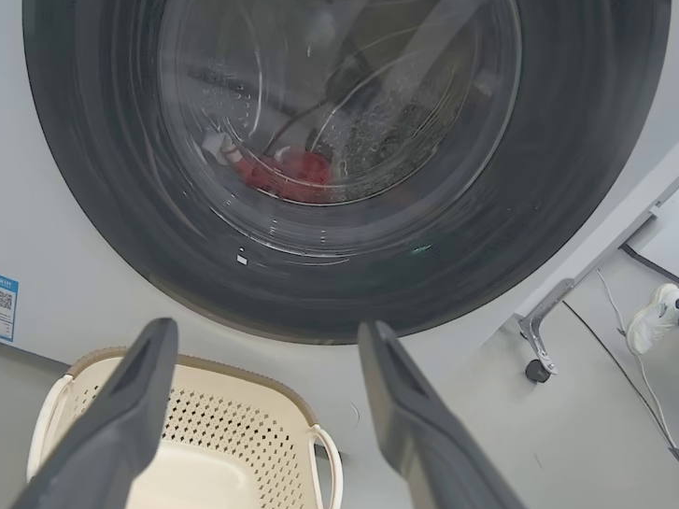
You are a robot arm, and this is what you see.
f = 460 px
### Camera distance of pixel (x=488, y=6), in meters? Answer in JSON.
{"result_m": 0.372}

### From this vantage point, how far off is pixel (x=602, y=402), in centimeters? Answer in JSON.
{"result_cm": 130.2}

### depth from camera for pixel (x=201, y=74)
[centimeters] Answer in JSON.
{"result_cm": 41.1}

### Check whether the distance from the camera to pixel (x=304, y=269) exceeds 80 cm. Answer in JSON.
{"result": false}

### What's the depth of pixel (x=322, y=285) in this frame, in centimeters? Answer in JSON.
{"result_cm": 43.8}

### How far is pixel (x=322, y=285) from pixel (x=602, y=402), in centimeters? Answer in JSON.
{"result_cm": 118.8}

